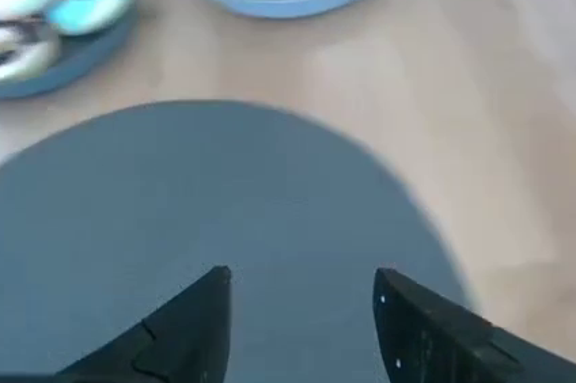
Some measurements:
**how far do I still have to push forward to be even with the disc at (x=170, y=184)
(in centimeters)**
18.7

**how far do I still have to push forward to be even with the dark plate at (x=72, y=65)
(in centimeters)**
28.0

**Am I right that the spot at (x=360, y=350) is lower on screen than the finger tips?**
yes

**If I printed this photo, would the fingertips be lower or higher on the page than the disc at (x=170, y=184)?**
lower

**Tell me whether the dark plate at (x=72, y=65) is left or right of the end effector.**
left

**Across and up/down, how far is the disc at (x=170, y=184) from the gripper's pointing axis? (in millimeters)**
75 left, then 22 down

